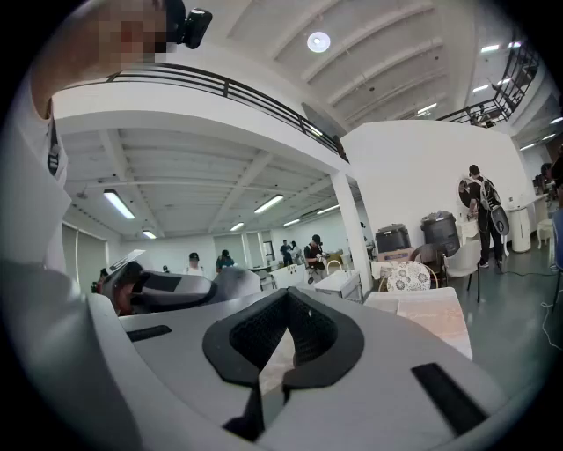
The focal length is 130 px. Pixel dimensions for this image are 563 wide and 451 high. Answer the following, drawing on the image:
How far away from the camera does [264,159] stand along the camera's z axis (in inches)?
66.66

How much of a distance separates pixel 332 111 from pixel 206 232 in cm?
678.4

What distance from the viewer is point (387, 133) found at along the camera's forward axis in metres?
2.203

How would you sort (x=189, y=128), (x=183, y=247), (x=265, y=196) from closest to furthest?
(x=189, y=128), (x=265, y=196), (x=183, y=247)

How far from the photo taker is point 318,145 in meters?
2.008

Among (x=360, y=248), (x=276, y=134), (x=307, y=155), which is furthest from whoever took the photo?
(x=360, y=248)

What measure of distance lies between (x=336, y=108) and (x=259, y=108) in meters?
4.701

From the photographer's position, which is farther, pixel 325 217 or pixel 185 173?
pixel 325 217

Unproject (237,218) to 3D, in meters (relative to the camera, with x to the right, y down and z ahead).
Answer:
(-1.769, -0.193, 4.619)

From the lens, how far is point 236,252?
204.30 inches

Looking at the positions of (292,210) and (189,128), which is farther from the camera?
(292,210)

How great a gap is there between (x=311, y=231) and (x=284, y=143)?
433.6cm

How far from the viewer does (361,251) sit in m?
2.129

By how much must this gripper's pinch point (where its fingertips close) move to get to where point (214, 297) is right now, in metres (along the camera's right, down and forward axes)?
(-0.063, 0.018, 0.004)

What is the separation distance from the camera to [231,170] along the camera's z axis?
2.043 m

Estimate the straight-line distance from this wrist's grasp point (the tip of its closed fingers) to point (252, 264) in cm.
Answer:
521.5

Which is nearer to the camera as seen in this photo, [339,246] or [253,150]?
[253,150]

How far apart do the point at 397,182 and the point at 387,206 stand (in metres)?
0.543

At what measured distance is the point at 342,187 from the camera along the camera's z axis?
91.95 inches

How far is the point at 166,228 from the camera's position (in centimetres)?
365.8

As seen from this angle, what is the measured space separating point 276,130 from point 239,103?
0.527 m

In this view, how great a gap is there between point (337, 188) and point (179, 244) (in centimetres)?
562.2

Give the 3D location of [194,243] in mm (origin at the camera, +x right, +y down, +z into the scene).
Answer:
(-3621, 765, 4642)

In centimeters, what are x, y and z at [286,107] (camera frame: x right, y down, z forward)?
(0.2, -221.2, 203.2)

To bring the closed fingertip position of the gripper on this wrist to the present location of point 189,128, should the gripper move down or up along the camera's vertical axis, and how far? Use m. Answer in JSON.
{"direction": "up", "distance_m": 0.916}

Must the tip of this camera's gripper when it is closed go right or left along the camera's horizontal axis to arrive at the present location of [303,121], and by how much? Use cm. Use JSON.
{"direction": "right", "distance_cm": 38.2}

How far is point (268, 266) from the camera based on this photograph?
194.36 inches
